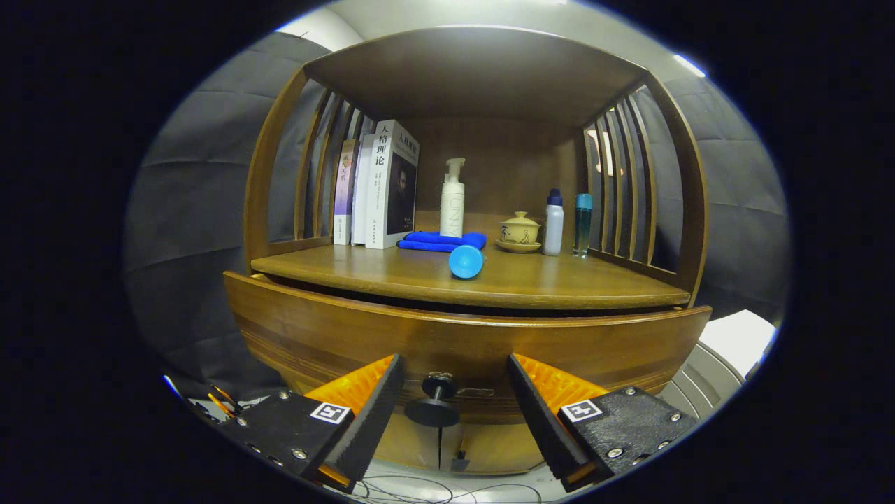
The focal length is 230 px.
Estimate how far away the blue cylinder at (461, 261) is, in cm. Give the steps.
True span: about 3.2 cm
Edge pixels: (449, 257), (482, 268)
Span in pixels = sqrt((482 - 449)^2 + (268 - 257)^2) = 35 px
Distance = focal length * true span / span in pixels = 230 * 3.2 / 35 = 21.0 cm
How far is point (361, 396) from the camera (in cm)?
9.0
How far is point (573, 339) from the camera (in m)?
0.129
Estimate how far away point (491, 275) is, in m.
0.233
